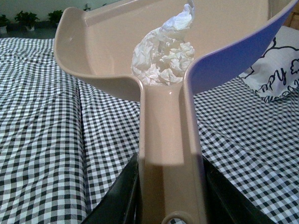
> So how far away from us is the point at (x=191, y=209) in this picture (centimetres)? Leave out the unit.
8.0
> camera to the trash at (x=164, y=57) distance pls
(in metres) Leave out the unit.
0.174
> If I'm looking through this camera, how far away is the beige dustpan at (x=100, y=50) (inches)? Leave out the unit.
9.3
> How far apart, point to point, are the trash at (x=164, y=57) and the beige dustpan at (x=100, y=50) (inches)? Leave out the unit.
3.8
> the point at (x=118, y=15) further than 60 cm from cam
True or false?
false
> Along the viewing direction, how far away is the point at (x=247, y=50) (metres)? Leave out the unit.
0.110
